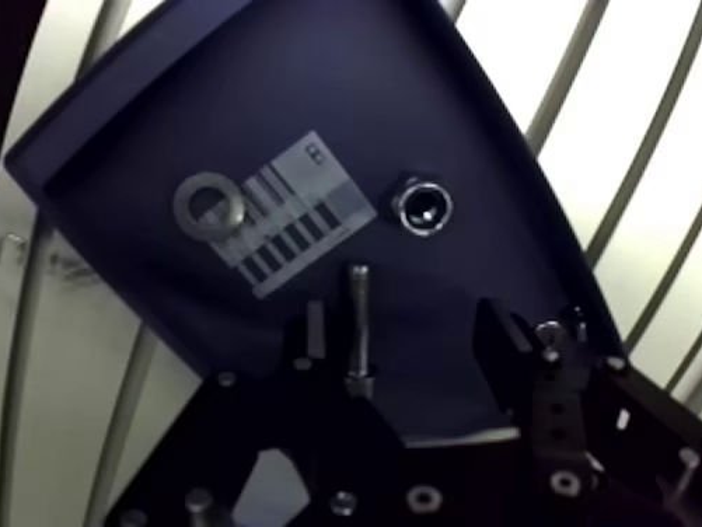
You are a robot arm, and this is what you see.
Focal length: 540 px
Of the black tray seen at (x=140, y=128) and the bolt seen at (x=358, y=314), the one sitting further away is the bolt.
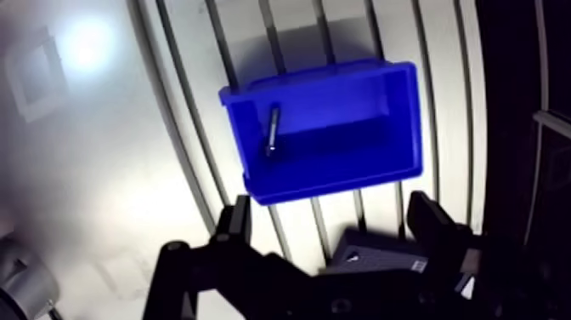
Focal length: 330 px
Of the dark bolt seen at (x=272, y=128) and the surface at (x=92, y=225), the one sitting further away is the surface at (x=92, y=225).
